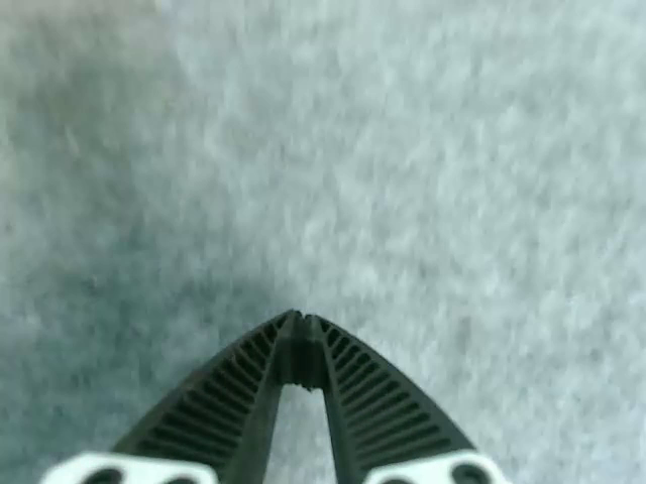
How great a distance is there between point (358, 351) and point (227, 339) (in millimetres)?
51

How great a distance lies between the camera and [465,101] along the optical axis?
162 mm

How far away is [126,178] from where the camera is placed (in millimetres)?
152

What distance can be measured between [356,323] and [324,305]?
12 millimetres

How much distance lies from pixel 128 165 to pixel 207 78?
4.1 cm

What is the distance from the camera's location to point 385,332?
0.471 feet

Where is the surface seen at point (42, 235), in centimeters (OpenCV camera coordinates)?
(-9.4, -0.2, 14.8)

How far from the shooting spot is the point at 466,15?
171 millimetres

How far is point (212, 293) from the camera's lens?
0.144 metres

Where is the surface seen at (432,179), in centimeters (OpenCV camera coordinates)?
(3.4, -2.1, 15.5)

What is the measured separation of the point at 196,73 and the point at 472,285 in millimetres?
120

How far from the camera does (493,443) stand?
138 mm

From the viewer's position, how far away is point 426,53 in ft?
0.543

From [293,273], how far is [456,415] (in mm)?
67

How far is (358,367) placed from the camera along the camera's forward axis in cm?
10.4

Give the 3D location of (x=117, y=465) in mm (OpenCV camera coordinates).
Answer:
(-34, 35, 73)

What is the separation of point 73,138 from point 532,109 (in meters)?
0.160

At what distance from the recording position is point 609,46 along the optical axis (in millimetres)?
170
